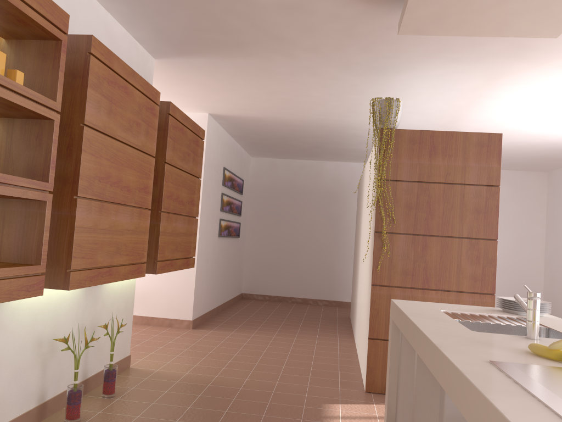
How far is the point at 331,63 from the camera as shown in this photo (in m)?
3.82

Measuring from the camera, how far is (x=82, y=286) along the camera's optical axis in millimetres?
2341

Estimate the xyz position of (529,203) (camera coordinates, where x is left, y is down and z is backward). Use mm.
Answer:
(-4140, -123, -8096)

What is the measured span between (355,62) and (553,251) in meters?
5.72

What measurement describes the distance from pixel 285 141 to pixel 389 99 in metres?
3.44

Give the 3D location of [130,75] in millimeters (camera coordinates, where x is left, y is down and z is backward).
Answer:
(842, -759, -2729)

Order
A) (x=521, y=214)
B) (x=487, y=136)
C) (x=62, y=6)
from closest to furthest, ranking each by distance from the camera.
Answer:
(x=62, y=6)
(x=487, y=136)
(x=521, y=214)

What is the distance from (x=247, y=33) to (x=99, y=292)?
2037mm

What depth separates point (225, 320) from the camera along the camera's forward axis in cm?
626

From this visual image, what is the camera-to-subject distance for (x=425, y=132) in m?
3.71

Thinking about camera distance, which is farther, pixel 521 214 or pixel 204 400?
pixel 521 214

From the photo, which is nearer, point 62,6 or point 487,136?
point 62,6

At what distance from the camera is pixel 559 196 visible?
7612 mm

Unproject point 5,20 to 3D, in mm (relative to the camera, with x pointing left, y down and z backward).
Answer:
(1067, -738, -1883)

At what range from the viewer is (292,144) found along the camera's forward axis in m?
7.20

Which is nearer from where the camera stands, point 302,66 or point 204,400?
point 204,400

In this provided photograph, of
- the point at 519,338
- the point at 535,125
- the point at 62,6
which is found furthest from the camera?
the point at 535,125

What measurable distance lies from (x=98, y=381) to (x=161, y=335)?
1774 mm

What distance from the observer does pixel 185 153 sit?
12.4 ft

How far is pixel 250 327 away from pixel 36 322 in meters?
3.54

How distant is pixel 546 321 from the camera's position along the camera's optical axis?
230 centimetres

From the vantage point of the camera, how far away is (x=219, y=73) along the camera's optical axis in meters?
4.26

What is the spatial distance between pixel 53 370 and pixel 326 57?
2.81 meters
